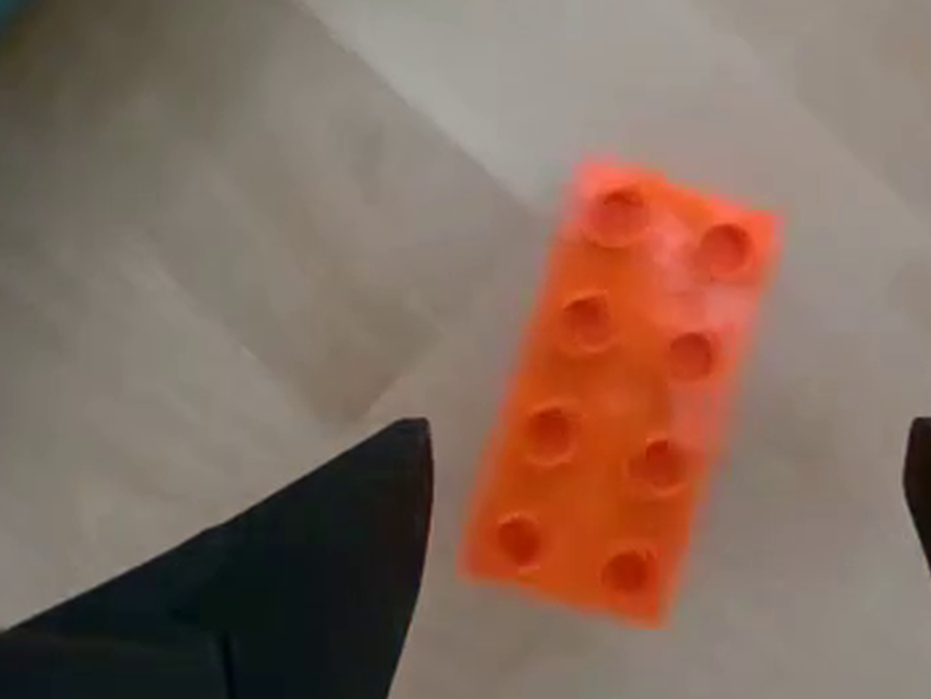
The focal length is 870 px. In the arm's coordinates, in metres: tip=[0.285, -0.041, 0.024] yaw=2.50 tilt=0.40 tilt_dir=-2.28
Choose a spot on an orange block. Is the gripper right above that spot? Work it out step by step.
Orange block: at (623, 386)
Where the gripper would land: (658, 437)
Gap right in the picture ≈ -0.005 m
Gap up in the picture ≈ 0.007 m
Picture right, in the arm's axes = (cos(yaw), sin(yaw)) = (cos(2.50), sin(2.50)) = (-0.801, 0.598)
Picture up, in the arm's axes = (-sin(yaw), cos(yaw)) = (-0.598, -0.801)
Move = gap right * picture right + gap up * picture up = -0.005 * (-0.801, 0.598) + 0.007 * (-0.598, -0.801) = (0.000, -0.009) m
Goal = tip + move = (0.285, -0.041) + (0.000, -0.009) = (0.285, -0.050) m
Distance to move = sqrt(0.000^2 + (-0.009)^2) = 0.009 m
Lined up (within 0.02 m)? 0.009 < 0.02, so yes
